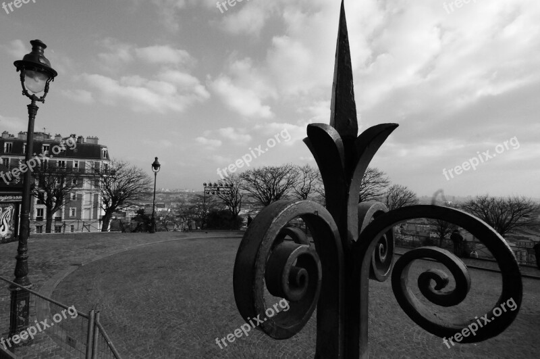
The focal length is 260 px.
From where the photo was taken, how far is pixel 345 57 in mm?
2039

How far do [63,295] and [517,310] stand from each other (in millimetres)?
9724

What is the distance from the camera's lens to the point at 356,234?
1970mm

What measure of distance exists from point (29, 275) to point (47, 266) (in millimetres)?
1210

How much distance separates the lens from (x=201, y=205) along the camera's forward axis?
3784cm

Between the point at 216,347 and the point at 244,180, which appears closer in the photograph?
the point at 216,347

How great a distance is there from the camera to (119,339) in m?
5.10

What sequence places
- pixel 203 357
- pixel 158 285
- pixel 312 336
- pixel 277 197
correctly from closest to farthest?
pixel 203 357, pixel 312 336, pixel 158 285, pixel 277 197

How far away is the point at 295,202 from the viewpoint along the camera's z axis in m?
1.46

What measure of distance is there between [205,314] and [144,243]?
1152 centimetres

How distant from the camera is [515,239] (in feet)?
71.7

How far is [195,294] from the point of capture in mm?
7758

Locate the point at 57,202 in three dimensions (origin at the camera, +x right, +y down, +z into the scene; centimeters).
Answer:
(-2297, 248, 2753)

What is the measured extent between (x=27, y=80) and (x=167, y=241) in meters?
13.9

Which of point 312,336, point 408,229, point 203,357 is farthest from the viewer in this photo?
point 408,229

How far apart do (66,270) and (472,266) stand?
18089 millimetres

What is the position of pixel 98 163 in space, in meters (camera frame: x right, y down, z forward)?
(-36.19, -3.41, 53.78)

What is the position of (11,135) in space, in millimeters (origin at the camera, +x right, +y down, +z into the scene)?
(-53764, -9136, 53156)

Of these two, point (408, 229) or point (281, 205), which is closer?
point (281, 205)

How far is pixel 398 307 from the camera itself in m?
7.20

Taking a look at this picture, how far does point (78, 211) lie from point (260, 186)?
4174 centimetres

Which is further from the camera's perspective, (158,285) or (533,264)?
(533,264)

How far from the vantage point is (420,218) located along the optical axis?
153 centimetres
